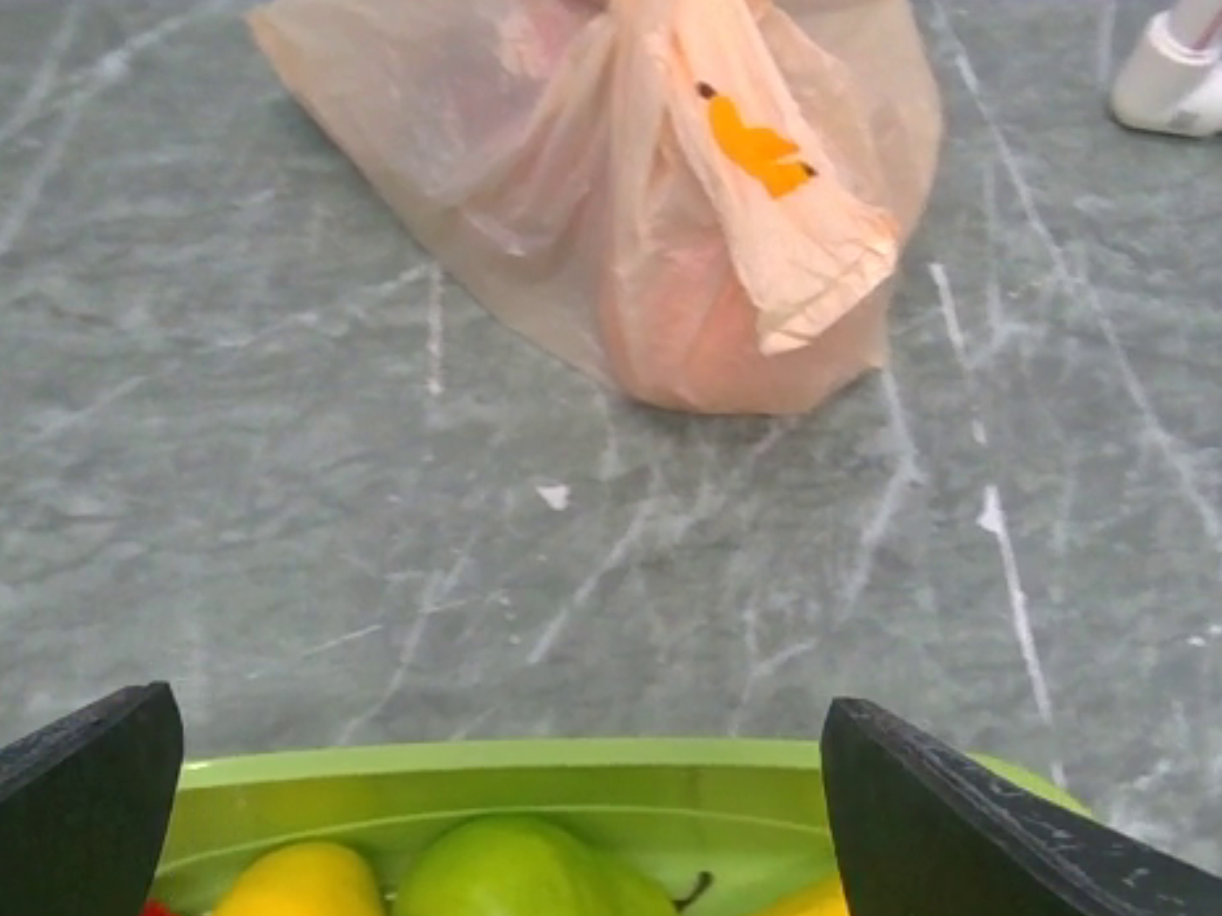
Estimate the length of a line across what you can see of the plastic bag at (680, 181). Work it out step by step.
True size ≈ 21.5 cm
Endpoints: (370, 181), (930, 181)
Apparent size = 930 - 370 = 560 px
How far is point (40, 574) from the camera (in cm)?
42.3
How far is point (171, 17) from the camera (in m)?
0.53
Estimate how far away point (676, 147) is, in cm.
34.6
